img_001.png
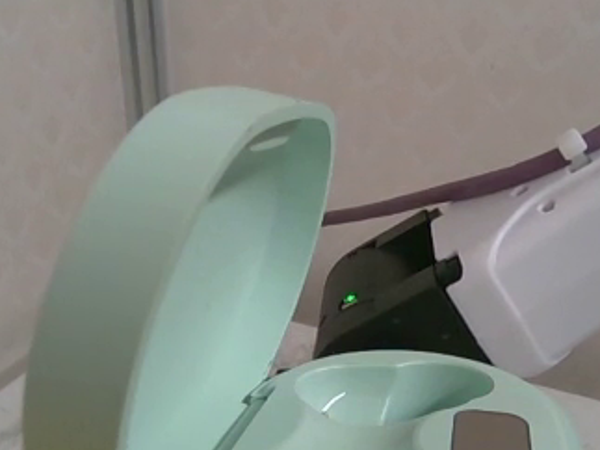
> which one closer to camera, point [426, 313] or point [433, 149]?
Point [426, 313].
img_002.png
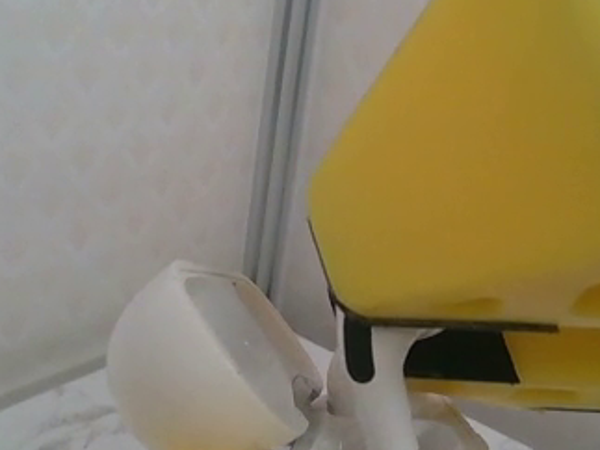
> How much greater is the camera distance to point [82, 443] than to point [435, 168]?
53.0cm.
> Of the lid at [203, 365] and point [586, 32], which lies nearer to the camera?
Point [586, 32].
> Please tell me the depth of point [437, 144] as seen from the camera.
6.1cm.
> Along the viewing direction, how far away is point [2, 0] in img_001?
64.6cm.
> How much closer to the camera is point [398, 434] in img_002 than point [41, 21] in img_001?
61.8cm.
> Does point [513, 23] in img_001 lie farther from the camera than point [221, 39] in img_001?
No.
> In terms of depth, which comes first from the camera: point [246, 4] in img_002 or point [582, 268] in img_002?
Point [582, 268] in img_002.
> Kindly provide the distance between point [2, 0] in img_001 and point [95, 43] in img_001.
12.3cm.
